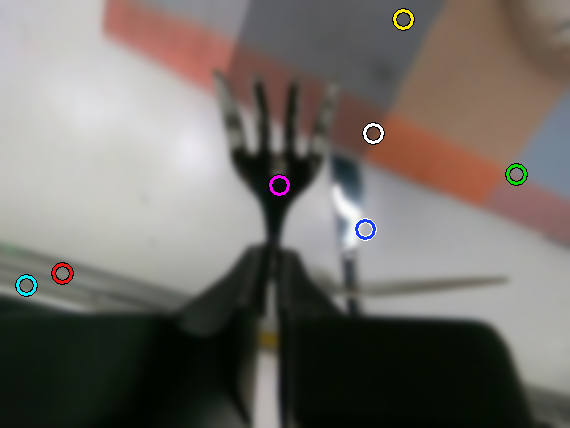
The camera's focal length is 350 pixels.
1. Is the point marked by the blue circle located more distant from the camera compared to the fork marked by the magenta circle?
Yes
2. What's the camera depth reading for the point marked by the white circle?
Around 9.1 inches.
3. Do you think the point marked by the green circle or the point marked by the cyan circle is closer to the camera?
Going with the point marked by the green circle.
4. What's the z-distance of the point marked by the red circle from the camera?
Close to 11.7 inches.
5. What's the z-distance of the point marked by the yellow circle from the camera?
7.9 inches.
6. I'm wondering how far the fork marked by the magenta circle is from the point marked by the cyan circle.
Best guess: 11.3 inches.
